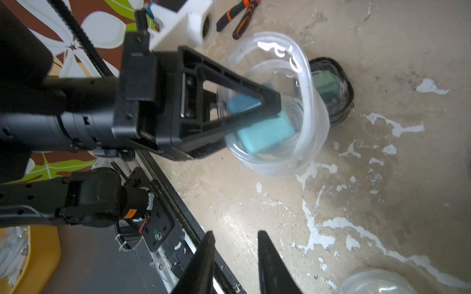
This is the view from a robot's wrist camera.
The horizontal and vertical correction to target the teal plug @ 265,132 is 2.3 cm to the right and 4.0 cm up.
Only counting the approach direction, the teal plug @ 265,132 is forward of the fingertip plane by 5.6 cm.
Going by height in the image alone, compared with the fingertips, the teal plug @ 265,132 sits higher.
